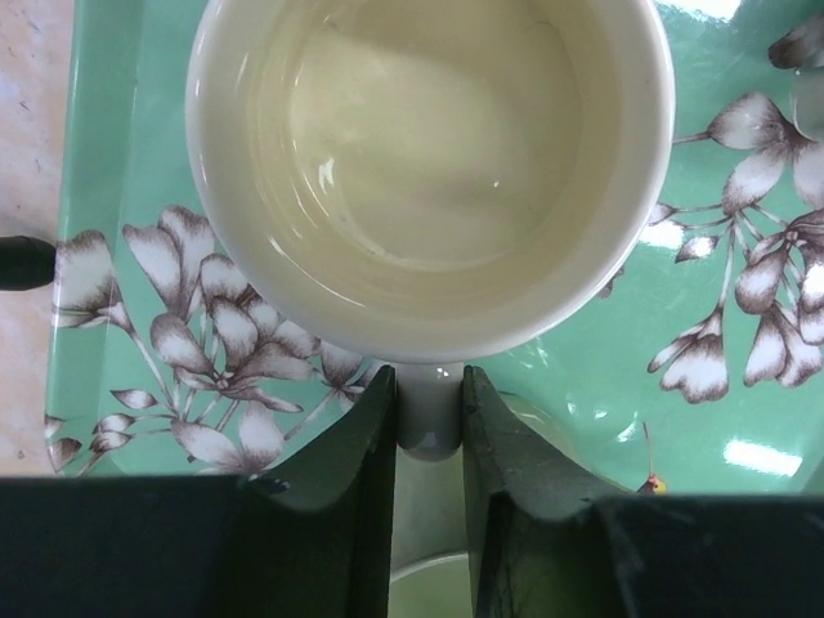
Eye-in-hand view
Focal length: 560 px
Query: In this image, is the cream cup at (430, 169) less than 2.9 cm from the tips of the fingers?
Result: No.
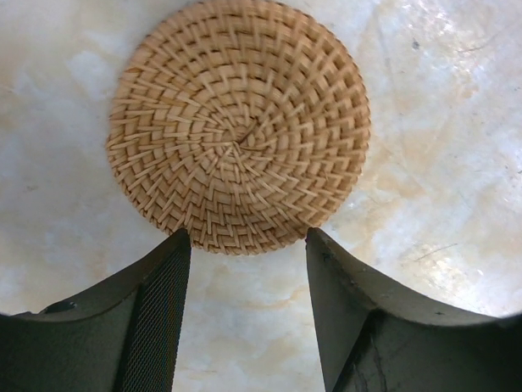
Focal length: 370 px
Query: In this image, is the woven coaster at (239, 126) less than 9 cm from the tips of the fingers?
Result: Yes.
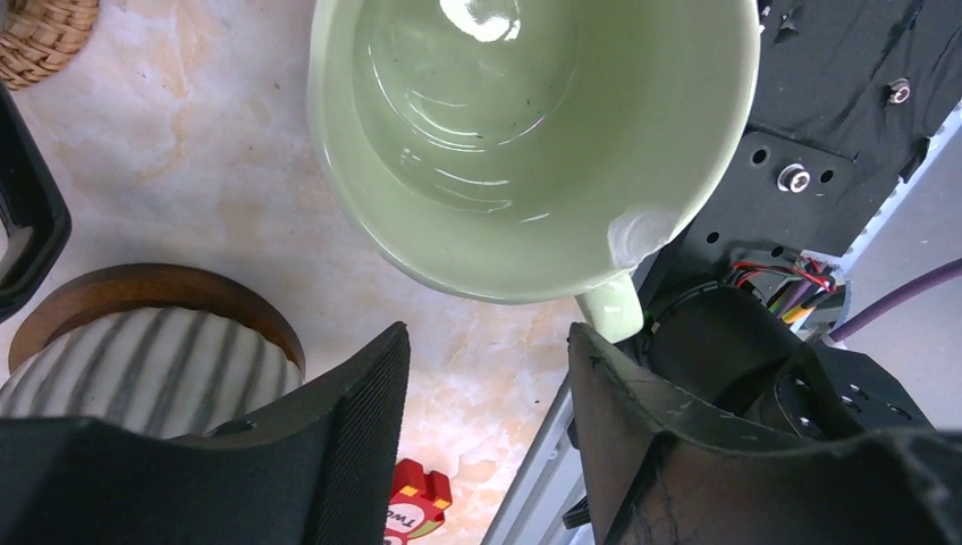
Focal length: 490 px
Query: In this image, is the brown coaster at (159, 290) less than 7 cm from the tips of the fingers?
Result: No.
